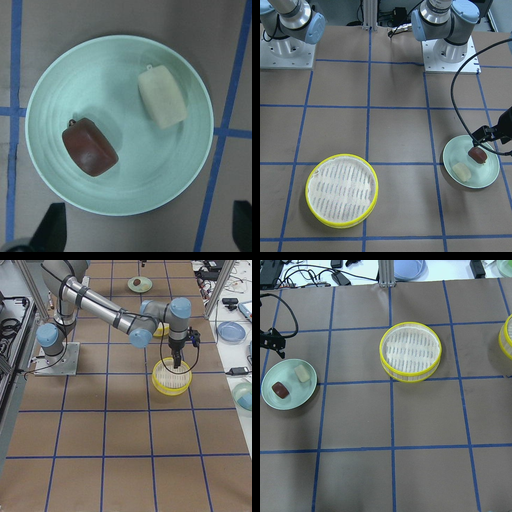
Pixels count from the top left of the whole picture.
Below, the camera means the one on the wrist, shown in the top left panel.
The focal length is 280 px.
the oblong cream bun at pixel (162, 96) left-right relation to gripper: right
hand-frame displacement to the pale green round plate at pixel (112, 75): left by 2.8 cm, up by 8.0 cm and forward by 15.2 cm
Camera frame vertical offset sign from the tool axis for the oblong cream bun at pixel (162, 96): up
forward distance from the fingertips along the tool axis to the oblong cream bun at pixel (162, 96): 12.7 cm
